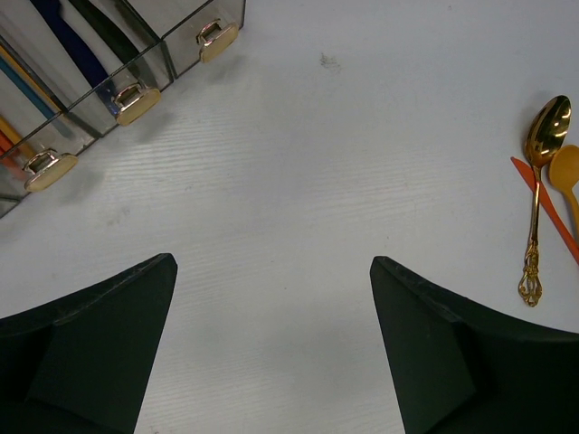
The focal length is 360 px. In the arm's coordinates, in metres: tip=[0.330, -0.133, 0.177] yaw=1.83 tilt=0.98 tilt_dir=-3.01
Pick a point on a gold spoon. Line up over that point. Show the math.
Gold spoon: at (549, 127)
Going straight down, the gripper lands at: (245, 257)
Error right in the picture ≈ 0.280 m
Error up in the picture ≈ 0.124 m
Picture right, in the arm's axes = (cos(yaw), sin(yaw)) = (cos(1.83), sin(1.83)) = (-0.256, 0.967)
Picture up, in the arm's axes = (-sin(yaw), cos(yaw)) = (-0.967, -0.256)
Move = error right × picture right + error up × picture up = 0.280 × (-0.256, 0.967) + 0.124 × (-0.967, -0.256) = (-0.192, 0.239) m
New position = tip + move = (0.330, -0.133) + (-0.192, 0.239) = (0.138, 0.106) m
Length of the move = √((-0.192)² + 0.239²) = 0.307 m
Lined up before the move (within 0.02 m)? 0.307 ≥ 0.02, so no
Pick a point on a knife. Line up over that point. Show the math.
Knife: at (526, 171)
Going straight down, the gripper lands at: (245, 257)
Error right in the picture ≈ 0.276 m
Error up in the picture ≈ 0.087 m
Picture right, in the arm's axes = (cos(yaw), sin(yaw)) = (cos(1.83), sin(1.83)) = (-0.256, 0.967)
Picture up, in the arm's axes = (-sin(yaw), cos(yaw)) = (-0.967, -0.256)
Move = error right × picture right + error up × picture up = 0.276 × (-0.256, 0.967) + 0.087 × (-0.967, -0.256) = (-0.155, 0.245) m
New position = tip + move = (0.330, -0.133) + (-0.155, 0.245) = (0.175, 0.112) m
Length of the move = √((-0.155)² + 0.245²) = 0.290 m
Lined up before the move (within 0.02 m)? 0.290 ≥ 0.02, so no
